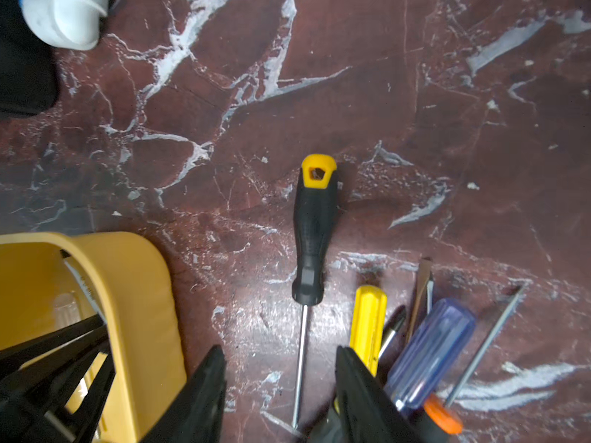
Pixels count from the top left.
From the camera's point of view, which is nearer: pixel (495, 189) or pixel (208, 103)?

Pixel (495, 189).

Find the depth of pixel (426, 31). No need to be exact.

0.14 meters.

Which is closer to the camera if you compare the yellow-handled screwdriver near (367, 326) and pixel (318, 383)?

The yellow-handled screwdriver near (367, 326).

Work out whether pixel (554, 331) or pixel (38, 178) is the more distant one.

Pixel (38, 178).

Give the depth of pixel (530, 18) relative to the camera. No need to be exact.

0.13 meters.

